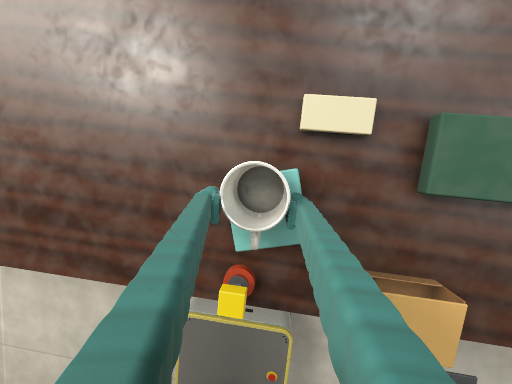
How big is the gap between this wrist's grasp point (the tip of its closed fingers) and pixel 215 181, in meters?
0.11

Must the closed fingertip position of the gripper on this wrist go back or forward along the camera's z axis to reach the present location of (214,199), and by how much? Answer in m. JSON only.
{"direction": "back", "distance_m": 0.037}

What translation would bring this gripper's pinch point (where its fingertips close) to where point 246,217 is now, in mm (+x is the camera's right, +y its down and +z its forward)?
(-11, 17, 11)

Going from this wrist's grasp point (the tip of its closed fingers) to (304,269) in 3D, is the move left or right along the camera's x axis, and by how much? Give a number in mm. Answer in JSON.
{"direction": "right", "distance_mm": 89}

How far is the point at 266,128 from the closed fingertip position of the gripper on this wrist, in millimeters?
139

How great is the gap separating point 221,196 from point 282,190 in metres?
0.12

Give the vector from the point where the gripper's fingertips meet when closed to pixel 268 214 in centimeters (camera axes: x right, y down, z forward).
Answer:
(2.3, 1.5, 3.1)

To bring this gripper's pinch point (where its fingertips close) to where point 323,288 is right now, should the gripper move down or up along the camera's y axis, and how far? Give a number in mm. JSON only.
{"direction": "down", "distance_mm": 30}

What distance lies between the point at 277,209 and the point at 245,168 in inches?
3.13

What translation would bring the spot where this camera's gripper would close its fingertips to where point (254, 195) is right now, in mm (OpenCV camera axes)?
(1, -15, 53)

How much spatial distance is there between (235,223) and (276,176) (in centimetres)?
11.6

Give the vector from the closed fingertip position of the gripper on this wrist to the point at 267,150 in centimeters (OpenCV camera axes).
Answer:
(2.3, -9.1, 5.6)

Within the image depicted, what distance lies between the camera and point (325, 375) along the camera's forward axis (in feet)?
3.97

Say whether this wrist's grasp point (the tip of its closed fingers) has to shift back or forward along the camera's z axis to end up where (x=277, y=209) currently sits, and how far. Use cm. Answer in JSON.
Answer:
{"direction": "forward", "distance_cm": 2.2}

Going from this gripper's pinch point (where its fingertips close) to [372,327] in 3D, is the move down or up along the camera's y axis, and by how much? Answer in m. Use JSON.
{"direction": "down", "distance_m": 0.025}

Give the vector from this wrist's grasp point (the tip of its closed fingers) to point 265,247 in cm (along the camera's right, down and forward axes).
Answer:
(2.0, 7.6, 6.7)

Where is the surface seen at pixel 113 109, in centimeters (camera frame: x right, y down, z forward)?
(-25.6, -14.8, 38.0)

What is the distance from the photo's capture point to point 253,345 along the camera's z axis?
929 millimetres

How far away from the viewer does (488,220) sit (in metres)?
0.33

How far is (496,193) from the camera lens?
1.001 ft
